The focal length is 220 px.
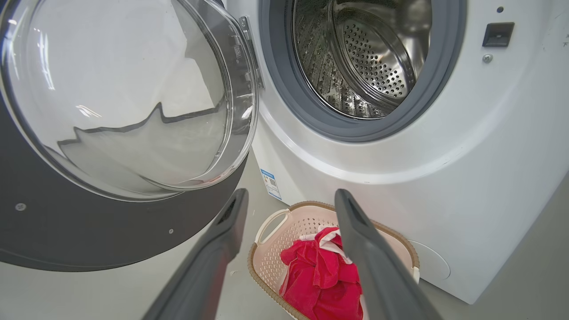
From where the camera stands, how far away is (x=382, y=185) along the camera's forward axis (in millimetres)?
370

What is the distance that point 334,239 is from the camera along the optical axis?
0.405 meters

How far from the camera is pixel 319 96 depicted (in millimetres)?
492

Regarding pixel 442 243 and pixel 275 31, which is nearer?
pixel 442 243

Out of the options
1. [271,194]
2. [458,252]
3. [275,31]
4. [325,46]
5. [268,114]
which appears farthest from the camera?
[271,194]

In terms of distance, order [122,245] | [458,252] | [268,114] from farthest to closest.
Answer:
1. [268,114]
2. [458,252]
3. [122,245]

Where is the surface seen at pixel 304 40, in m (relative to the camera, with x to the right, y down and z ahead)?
(0.056, -0.307, 0.562)

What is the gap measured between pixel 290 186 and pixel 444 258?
36.4 cm

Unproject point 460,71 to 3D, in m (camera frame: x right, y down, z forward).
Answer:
(0.196, -0.096, 0.233)

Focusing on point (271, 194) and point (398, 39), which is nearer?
point (398, 39)

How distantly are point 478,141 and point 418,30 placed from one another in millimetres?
425

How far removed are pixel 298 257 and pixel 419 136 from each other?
0.324m

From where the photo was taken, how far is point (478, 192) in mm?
267

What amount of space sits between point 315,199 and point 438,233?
0.872 ft

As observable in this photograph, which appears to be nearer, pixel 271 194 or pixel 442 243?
pixel 442 243

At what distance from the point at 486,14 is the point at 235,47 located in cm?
36.9

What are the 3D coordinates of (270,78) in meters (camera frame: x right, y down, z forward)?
(-0.025, -0.170, 0.461)

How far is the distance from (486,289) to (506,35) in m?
0.372

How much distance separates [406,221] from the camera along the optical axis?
0.377 meters

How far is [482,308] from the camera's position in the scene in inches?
15.02

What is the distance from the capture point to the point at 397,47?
57.6cm

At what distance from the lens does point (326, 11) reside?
579 millimetres

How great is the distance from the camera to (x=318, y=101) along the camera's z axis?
0.482m
